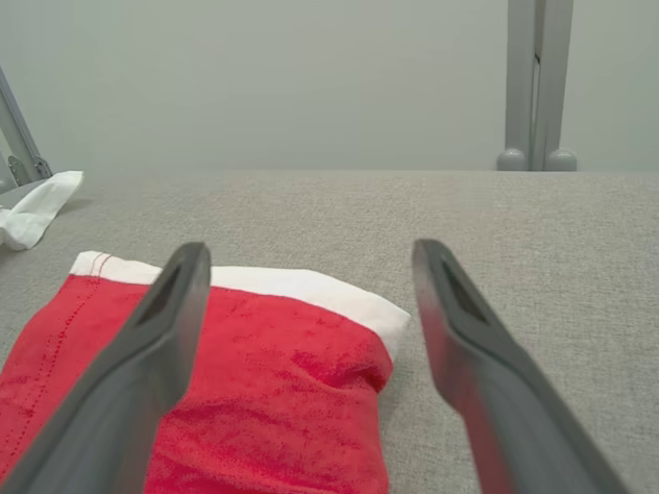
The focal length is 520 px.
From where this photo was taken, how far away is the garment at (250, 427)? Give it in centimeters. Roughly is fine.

approx. 19 centimeters

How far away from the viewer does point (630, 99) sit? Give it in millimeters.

approx. 674 millimeters

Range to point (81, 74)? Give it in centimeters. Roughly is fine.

approx. 93 centimeters

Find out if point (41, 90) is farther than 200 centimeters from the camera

nope

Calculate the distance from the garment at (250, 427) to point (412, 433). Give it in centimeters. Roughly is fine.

approx. 8 centimeters

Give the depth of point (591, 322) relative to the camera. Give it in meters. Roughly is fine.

approx. 0.27 meters

